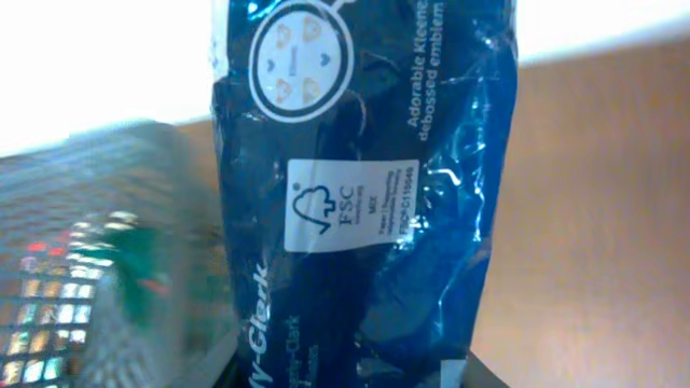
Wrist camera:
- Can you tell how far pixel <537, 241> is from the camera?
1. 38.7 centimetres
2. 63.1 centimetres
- 1.
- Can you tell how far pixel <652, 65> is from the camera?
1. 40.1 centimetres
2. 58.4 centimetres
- 1.
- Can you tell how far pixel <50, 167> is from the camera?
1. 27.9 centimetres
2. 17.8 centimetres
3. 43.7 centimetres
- 1.
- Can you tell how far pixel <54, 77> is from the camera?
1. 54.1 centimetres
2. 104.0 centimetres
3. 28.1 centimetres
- 1.
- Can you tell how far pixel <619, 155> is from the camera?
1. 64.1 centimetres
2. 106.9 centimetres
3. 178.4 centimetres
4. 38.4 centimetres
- 4.
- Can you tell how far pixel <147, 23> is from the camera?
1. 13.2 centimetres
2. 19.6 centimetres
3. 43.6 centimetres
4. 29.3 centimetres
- 3.
